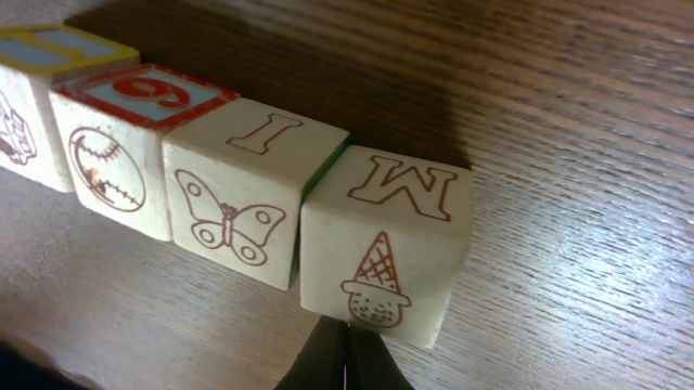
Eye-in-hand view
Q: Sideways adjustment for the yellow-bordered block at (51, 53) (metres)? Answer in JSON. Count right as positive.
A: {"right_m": -0.067}
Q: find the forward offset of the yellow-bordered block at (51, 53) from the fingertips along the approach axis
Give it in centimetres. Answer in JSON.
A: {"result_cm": 1.3}
